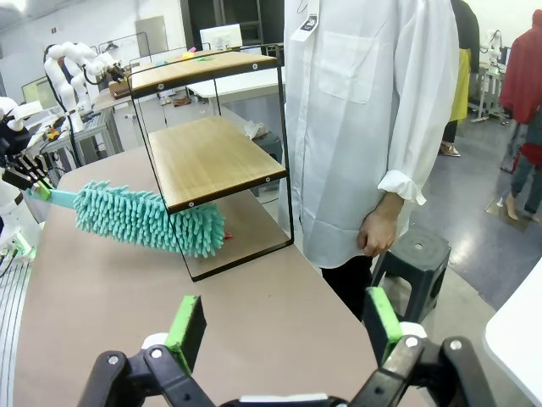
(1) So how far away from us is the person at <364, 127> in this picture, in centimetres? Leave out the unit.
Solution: 56.2
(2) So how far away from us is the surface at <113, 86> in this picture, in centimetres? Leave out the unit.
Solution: 223.3
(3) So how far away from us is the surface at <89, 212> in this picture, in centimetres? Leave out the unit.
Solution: 48.6
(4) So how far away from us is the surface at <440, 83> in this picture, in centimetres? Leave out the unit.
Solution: 44.4
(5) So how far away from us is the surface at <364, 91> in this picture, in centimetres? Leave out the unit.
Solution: 53.0
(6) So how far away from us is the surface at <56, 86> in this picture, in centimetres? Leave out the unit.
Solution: 173.5
